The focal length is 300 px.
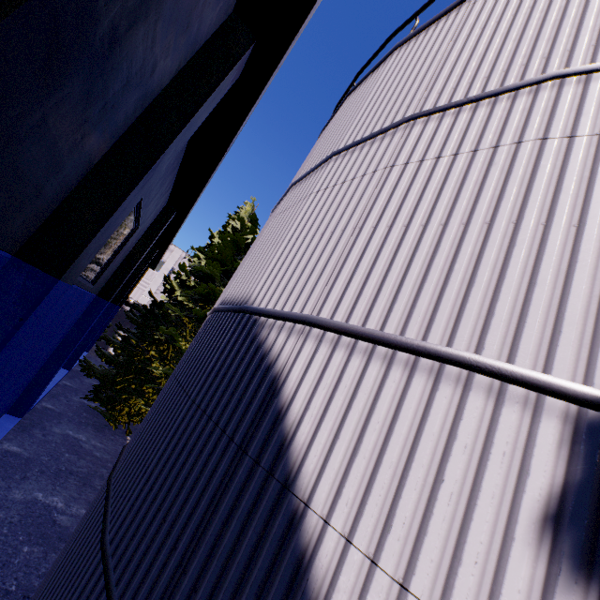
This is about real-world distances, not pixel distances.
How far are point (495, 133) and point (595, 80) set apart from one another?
2.80ft

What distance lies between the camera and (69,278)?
4152 mm

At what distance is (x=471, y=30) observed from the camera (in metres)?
4.33

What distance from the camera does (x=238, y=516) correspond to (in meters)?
2.41

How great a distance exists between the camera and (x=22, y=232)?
3.36 meters

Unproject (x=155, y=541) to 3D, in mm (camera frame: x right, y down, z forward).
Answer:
(-1373, 2288, 2844)

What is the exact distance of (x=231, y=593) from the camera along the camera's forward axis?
213 cm

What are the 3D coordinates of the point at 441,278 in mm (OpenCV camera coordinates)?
(1178, -176, 2504)

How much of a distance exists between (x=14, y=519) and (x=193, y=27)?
1030 cm

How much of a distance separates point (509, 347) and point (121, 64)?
422 centimetres

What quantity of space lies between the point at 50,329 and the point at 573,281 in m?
10.7

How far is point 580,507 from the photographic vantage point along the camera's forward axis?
1513mm

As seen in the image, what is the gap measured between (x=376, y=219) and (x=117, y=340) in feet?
54.9

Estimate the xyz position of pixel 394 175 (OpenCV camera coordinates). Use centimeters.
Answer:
(112, -148, 357)

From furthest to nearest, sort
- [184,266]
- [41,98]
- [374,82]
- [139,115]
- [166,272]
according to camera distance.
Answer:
1. [166,272]
2. [184,266]
3. [374,82]
4. [139,115]
5. [41,98]

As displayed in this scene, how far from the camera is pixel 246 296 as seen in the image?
452 centimetres

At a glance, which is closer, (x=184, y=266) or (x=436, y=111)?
(x=436, y=111)

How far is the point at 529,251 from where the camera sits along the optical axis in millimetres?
2244

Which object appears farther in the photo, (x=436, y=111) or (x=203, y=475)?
(x=436, y=111)

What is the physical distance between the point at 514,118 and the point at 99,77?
3991 millimetres

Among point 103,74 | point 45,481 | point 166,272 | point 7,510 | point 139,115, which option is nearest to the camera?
point 103,74

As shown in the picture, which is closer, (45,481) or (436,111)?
(436,111)

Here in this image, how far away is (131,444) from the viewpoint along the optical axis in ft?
16.4
